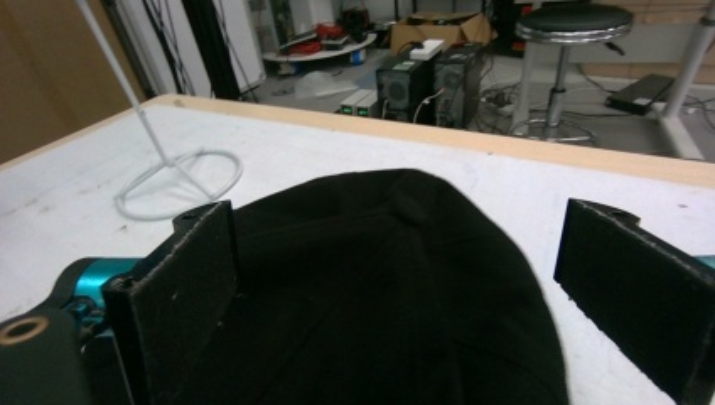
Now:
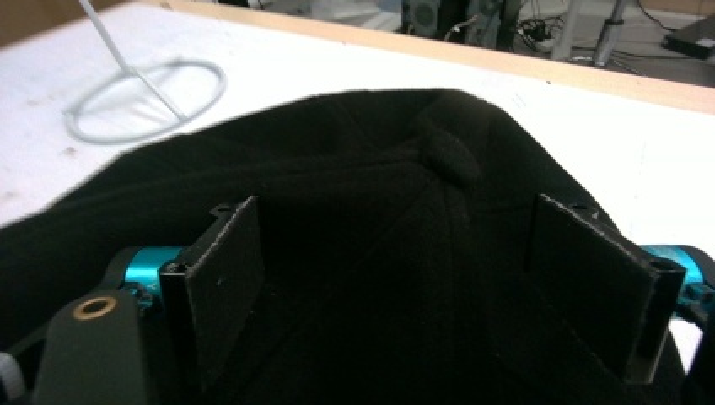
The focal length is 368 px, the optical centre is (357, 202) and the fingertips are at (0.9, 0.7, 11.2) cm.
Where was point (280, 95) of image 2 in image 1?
[287, 174]
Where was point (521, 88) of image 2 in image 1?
[470, 159]
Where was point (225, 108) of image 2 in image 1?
[244, 187]
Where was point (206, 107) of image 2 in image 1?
[229, 187]
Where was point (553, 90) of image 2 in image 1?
[494, 159]
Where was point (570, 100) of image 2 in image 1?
[507, 166]
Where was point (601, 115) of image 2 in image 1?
[529, 176]
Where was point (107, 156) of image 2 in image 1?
[154, 230]
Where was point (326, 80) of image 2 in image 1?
[321, 160]
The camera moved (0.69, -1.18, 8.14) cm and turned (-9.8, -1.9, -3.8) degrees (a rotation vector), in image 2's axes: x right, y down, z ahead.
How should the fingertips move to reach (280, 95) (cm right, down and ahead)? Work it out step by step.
Same point in image 1: (287, 174)
Lens distortion: small
Corrected for the turn = (287, 174) rotated by (9.8, 1.9, 3.8) degrees = (302, 105)
Disparity in x = 302 - 280 = 22 px
Pixels from centre = 302 - 357 = -55 px
Depth = (focal length · move right - pixels from centre · move ahead) / disparity = (368 · 0.69 - (-55) · 8.14) / 22 = (253.92 - (-447.7)) / 22 = 701.62 / 22 = 31.9 cm
Right of the camera = (x - centre x) · depth / focal length = (280 - 357) · 31.9 / 368 = -6.7 cm
Down from the camera = (y - centre y) · depth / focal length = (95 - 202) · 31.9 / 368 = -9.3 cm
Offset = (right, down, depth) - fingertips = (-6.7, -9.3, 31.9) - (0.9, 0.7, 11.2) = (-7.6, -10.0, 20.7) cm
Would the fingertips close on that exact spot? no
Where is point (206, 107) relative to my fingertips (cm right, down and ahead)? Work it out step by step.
Same point in image 1: (229, 187)
Lens distortion: small
Corrected for the turn = (229, 187) rotated by (9.8, 1.9, 3.8) degrees = (243, 115)
Disparity in x = 243 - 206 = 37 px
Pixels from centre = 243 - 357 = -114 px
Depth = (focal length · move right - pixels from centre · move ahead) / disparity = (368 · 0.69 - (-114) · 8.14) / 37 = (253.92 - (-927.96)) / 37 = 1181.88 / 37 = 31.9 cm
Right of the camera = (x - centre x) · depth / focal length = (206 - 357) · 31.9 / 368 = -13.1 cm
Down from the camera = (y - centre y) · depth / focal length = (107 - 202) · 31.9 / 368 = -8.2 cm
Offset = (right, down, depth) - fingertips = (-13.1, -8.2, 31.9) - (0.9, 0.7, 11.2) = (-14.0, -8.9, 20.7) cm
Would the fingertips close on that exact spot? no
